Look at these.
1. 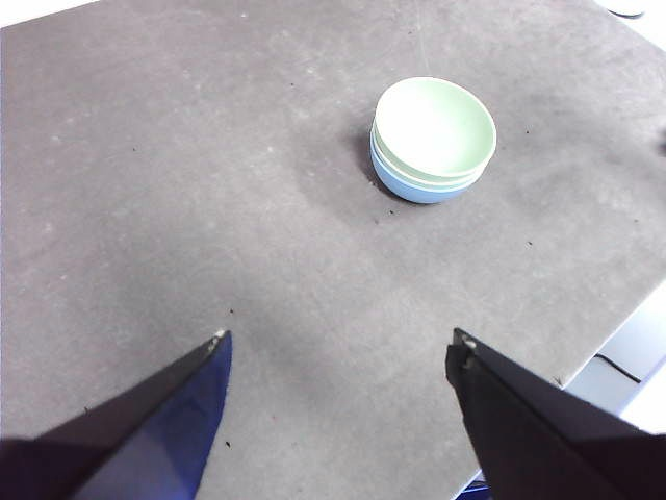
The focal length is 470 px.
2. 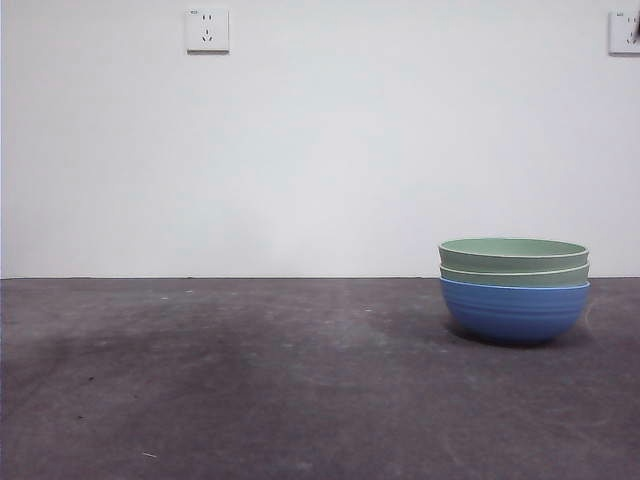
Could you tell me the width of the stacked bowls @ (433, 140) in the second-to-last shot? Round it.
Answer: 15 cm
